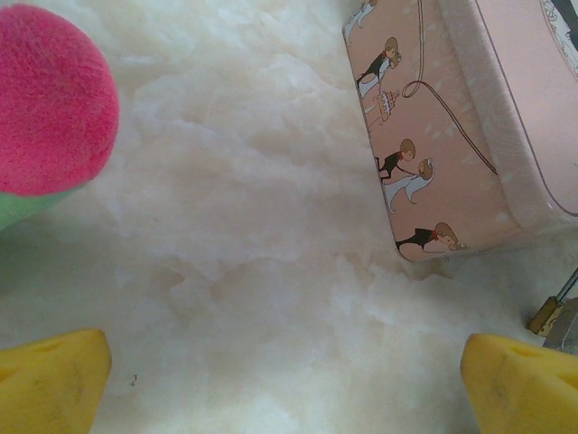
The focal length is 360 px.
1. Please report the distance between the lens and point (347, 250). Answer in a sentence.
I'd estimate 19.3cm.
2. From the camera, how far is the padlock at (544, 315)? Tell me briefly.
Maybe 22.6cm.
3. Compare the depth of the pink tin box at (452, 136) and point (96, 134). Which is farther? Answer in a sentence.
The pink tin box at (452, 136) sits farther back.
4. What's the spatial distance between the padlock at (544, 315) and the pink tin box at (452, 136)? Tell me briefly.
About 14.4cm, straight-line.
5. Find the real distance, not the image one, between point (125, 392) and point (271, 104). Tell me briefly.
About 15.6cm, straight-line.
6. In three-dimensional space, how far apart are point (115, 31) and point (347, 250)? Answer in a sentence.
I'd say 16.2cm.
